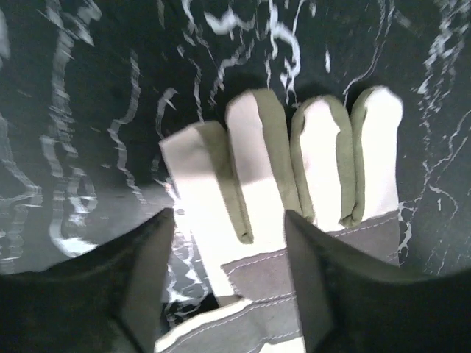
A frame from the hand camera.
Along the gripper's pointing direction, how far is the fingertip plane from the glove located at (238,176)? About 25 millimeters.
